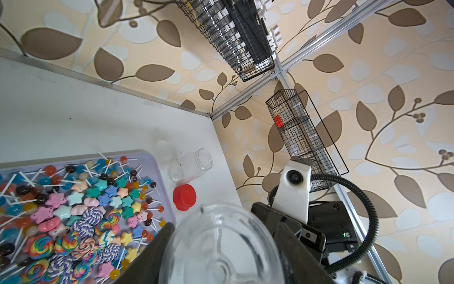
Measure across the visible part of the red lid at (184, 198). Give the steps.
True size: about 6.9 cm
Edge pixels: (178, 186), (190, 207)
Apparent size = sqrt((190 - 178)^2 + (207 - 186)^2) = 24 px
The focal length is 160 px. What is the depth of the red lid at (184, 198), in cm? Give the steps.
Depth = focal length * true size / apparent size = 160 * 6.9 / 24 = 46.0 cm
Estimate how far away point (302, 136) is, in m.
0.615
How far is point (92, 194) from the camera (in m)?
0.307
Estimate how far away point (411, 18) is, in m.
0.529
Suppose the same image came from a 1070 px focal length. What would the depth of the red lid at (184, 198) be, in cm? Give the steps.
Depth = focal length * true size / apparent size = 1070 * 6.9 / 24 = 307.6 cm
